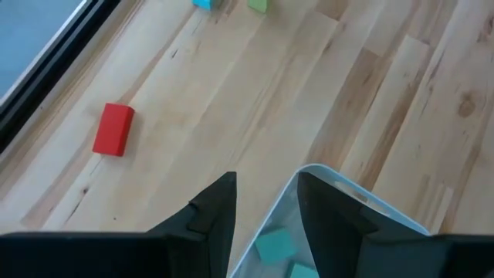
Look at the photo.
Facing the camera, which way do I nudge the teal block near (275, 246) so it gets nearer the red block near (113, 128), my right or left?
Right

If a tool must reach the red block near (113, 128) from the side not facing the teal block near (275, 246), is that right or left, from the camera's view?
Left

